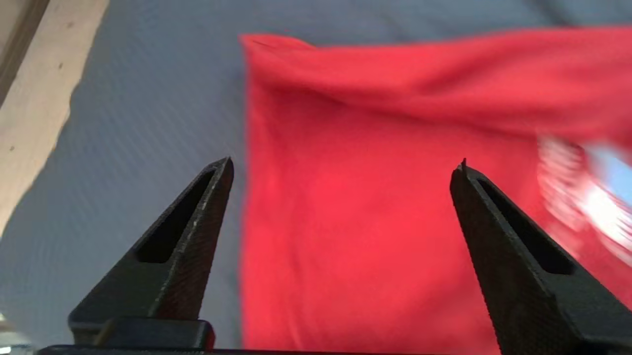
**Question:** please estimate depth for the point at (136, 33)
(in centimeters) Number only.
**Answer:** 23

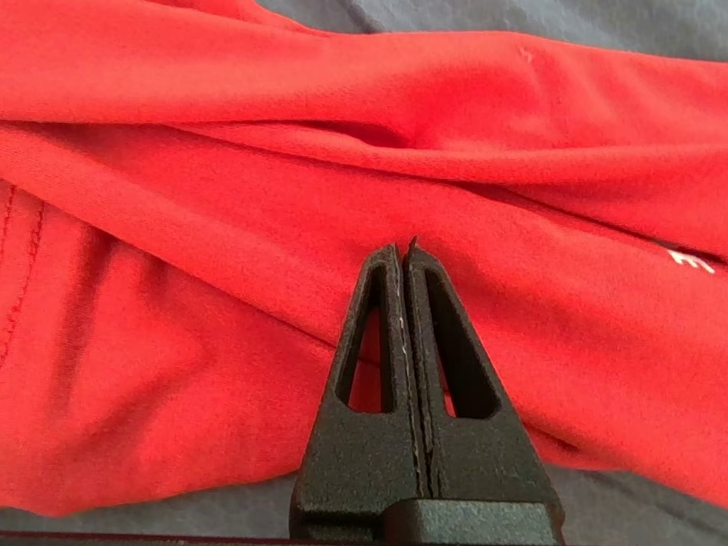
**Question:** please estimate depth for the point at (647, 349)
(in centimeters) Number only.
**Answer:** 13

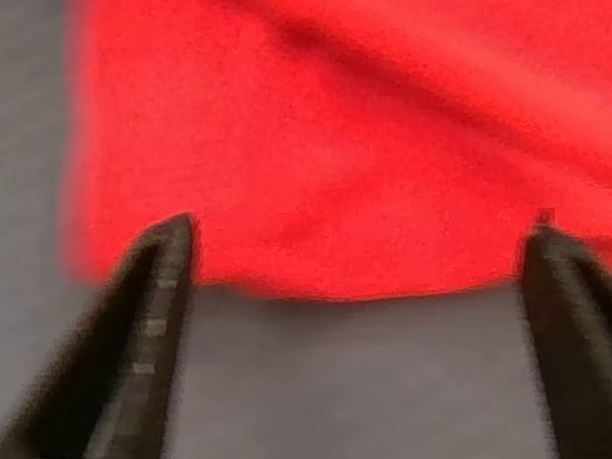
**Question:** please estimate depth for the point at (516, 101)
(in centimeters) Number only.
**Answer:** 17

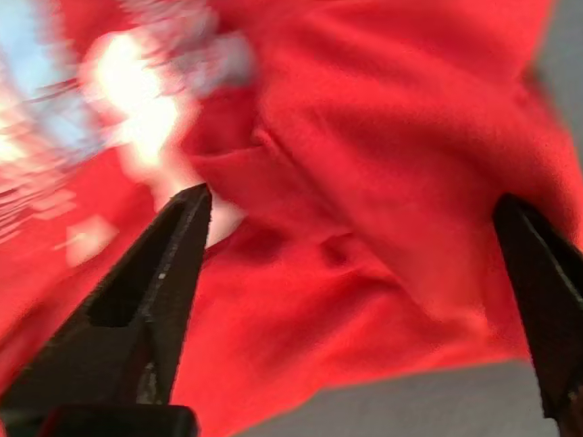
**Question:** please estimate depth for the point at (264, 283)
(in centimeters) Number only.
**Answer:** 19

